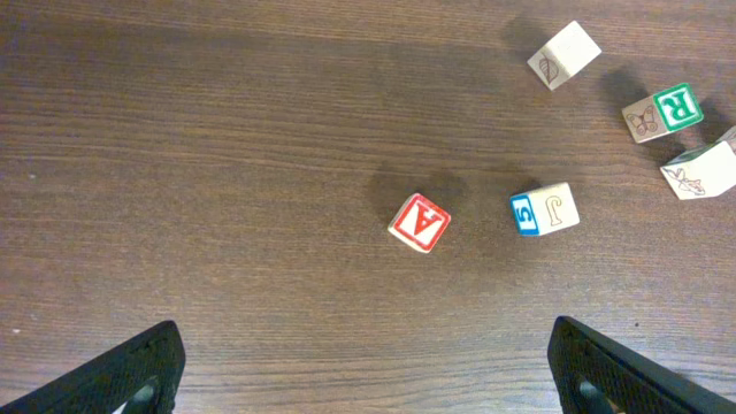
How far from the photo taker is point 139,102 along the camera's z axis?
27.7 centimetres

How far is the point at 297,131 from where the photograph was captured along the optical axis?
28.2cm

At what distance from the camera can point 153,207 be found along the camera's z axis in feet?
0.888

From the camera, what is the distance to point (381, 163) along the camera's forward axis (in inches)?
11.17

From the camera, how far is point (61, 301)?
261 mm

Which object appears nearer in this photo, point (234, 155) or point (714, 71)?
point (234, 155)

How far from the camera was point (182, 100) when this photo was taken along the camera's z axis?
27.9cm

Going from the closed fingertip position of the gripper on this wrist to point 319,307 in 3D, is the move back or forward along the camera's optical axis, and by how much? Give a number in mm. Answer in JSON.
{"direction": "forward", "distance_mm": 176}

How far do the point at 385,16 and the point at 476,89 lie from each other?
0.092 metres

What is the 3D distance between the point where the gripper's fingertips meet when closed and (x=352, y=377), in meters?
0.195

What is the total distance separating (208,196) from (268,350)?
12.0cm

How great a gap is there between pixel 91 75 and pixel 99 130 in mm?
43

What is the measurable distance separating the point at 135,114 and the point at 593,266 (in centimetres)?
36.7

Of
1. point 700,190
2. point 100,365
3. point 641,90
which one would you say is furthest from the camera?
point 641,90

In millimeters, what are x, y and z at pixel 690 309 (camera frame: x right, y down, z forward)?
(251, 79, 288)

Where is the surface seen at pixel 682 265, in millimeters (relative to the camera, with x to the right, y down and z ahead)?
(247, 45, 291)

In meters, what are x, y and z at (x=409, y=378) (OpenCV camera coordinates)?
(0.030, 0.124, 0.271)

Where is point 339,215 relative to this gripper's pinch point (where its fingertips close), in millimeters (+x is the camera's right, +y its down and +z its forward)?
(-21, -28, 183)

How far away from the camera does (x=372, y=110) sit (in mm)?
287

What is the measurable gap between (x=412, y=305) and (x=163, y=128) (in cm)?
22.7

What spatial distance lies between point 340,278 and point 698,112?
0.286m

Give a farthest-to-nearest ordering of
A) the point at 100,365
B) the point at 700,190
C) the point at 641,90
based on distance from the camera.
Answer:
the point at 641,90
the point at 700,190
the point at 100,365

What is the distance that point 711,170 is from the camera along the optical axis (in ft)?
0.870

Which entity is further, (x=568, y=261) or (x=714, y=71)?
(x=714, y=71)

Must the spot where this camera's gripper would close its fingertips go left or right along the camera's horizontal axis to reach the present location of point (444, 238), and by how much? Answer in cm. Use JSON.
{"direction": "right", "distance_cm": 5.8}

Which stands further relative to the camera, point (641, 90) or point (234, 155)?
point (641, 90)

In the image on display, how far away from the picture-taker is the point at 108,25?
0.280m
